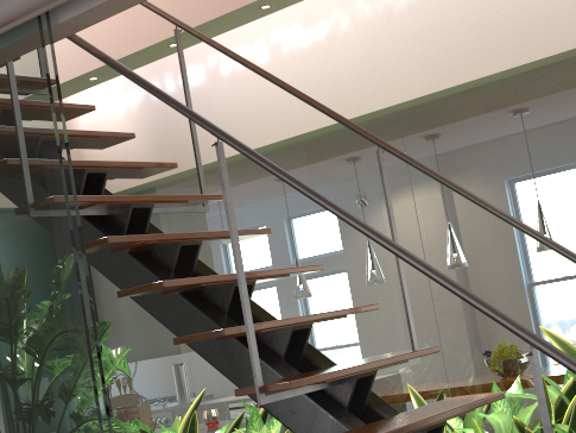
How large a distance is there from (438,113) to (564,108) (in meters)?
0.63

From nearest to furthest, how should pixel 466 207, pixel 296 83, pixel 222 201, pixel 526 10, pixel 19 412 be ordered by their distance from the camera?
pixel 19 412
pixel 526 10
pixel 466 207
pixel 296 83
pixel 222 201

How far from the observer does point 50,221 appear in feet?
9.60

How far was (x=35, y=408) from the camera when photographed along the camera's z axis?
2987 mm

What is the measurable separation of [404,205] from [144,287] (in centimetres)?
229

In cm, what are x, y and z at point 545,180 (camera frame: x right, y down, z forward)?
(115, -16, 465)

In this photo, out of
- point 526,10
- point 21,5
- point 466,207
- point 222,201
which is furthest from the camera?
point 222,201

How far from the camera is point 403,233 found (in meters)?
5.12

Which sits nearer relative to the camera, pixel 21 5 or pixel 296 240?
pixel 21 5

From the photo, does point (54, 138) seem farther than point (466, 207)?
No

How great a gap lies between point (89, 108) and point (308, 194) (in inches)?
73.9

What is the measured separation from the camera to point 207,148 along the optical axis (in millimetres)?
5702

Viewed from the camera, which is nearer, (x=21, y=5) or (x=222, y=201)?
(x=21, y=5)

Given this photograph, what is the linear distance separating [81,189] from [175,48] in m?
1.46

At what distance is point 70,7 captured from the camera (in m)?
2.95

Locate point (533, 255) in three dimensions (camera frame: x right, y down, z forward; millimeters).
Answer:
(1104, 173, 4697)

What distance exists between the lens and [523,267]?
4729 mm

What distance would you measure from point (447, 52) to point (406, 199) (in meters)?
0.75

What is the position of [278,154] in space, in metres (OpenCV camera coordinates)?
(-0.05, -0.33, 5.59)

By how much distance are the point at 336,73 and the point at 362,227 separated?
2708mm

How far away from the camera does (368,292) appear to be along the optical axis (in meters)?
5.25

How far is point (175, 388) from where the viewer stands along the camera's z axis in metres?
6.10

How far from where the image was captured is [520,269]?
4737 mm
